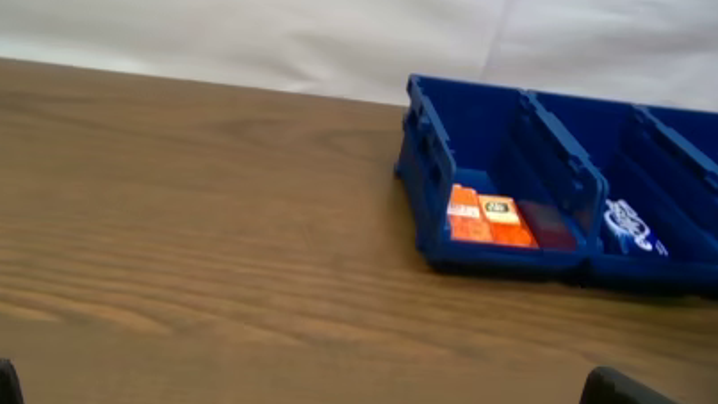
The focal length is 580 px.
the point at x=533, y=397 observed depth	33 centimetres
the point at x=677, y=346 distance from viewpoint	39 centimetres
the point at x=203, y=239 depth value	38 centimetres
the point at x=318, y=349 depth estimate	32 centimetres
